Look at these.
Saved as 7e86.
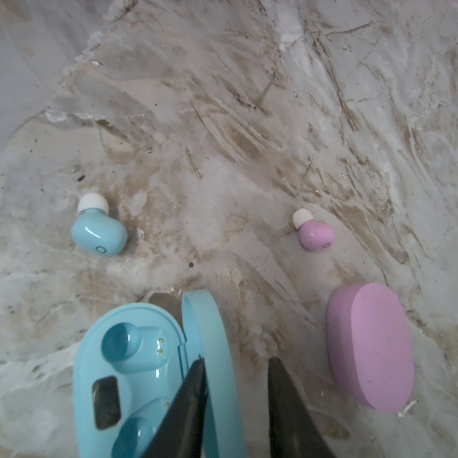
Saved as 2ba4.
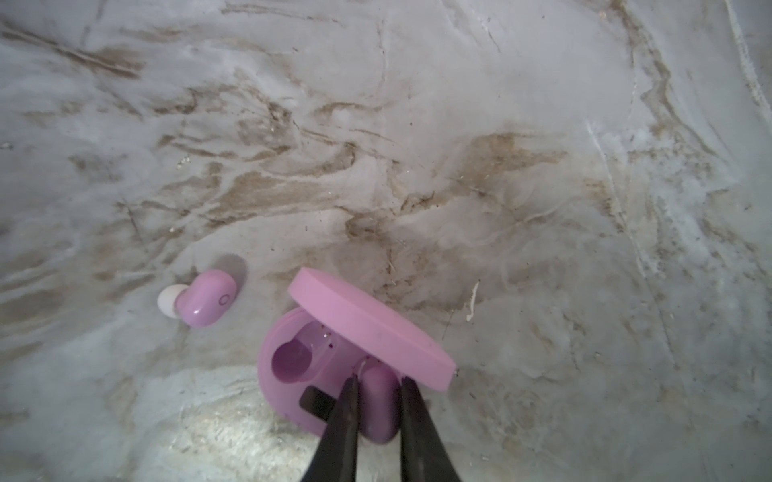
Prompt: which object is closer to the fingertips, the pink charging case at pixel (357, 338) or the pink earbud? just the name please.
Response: pink charging case

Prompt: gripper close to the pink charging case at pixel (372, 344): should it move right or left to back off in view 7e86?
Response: left

